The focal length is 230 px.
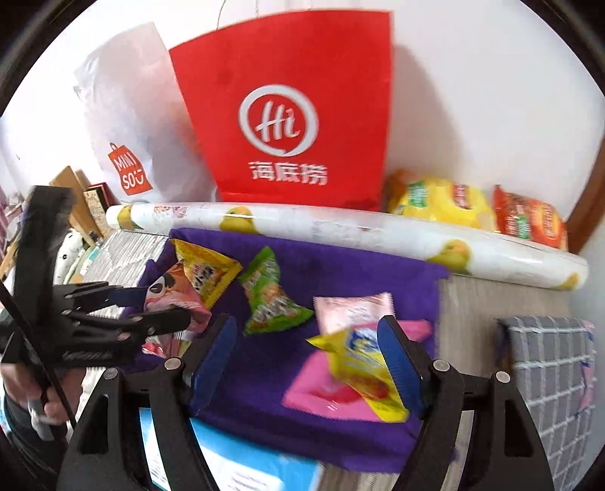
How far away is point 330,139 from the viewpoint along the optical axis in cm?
21.1

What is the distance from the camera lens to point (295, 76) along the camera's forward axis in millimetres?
163

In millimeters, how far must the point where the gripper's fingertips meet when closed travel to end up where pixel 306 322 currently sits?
109

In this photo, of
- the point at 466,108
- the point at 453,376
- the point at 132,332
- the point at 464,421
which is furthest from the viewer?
the point at 466,108

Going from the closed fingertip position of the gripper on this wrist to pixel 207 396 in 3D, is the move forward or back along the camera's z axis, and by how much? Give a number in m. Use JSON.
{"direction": "back", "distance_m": 0.062}

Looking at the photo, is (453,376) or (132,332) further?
(132,332)

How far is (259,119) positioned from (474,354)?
13.64 inches

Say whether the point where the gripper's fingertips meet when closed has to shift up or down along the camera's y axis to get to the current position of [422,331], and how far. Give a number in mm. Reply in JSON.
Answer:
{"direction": "down", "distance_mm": 26}

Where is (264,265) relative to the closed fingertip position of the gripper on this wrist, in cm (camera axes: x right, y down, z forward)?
(-4.1, -2.9, 8.5)

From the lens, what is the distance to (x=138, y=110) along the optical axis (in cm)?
18.8

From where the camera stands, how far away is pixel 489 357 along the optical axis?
188mm

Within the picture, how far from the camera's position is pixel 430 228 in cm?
22.1

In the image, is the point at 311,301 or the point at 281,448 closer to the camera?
the point at 281,448

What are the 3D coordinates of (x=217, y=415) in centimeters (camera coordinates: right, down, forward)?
(-7.8, 13.7, 15.7)

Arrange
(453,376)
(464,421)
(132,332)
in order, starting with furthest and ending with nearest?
1. (464,421)
2. (132,332)
3. (453,376)

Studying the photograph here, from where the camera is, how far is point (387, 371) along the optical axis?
145mm

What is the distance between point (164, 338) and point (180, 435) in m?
0.165

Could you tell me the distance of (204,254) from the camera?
25.4cm

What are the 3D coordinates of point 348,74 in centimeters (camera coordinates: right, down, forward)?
(3.5, -15.7, 15.3)

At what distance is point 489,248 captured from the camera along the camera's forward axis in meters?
0.204

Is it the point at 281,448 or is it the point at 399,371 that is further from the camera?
the point at 281,448

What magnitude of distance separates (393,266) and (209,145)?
10.25 inches

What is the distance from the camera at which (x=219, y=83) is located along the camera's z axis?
0.176 metres

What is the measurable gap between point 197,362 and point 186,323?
10.8 centimetres

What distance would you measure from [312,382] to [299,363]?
0.133 ft

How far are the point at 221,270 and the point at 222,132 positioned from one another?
165 millimetres

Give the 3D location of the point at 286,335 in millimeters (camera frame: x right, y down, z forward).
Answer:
(-22, 80, 227)
